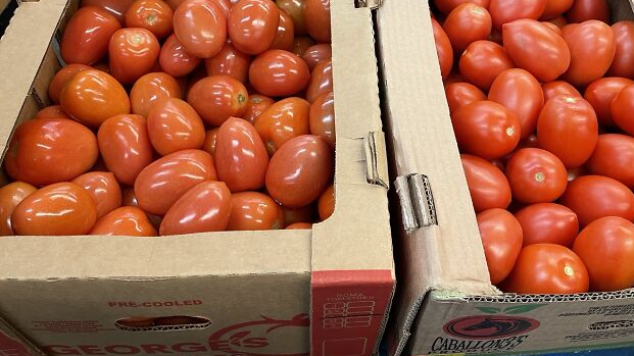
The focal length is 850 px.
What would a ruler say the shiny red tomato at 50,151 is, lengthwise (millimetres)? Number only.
86
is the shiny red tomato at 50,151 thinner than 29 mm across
No
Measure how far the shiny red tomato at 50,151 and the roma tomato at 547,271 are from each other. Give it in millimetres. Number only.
465
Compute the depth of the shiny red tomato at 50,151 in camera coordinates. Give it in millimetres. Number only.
784
